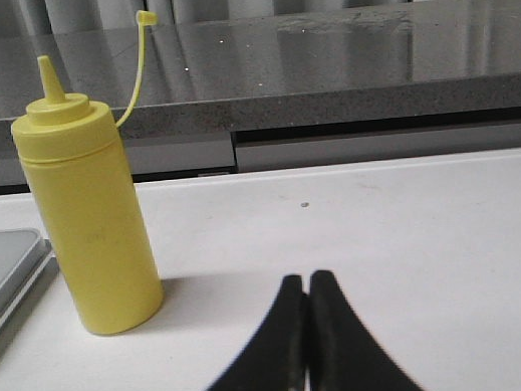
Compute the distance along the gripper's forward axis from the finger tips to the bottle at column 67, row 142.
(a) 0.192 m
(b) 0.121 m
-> (a)
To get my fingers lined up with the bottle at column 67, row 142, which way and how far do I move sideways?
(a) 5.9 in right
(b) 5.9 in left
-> (b)
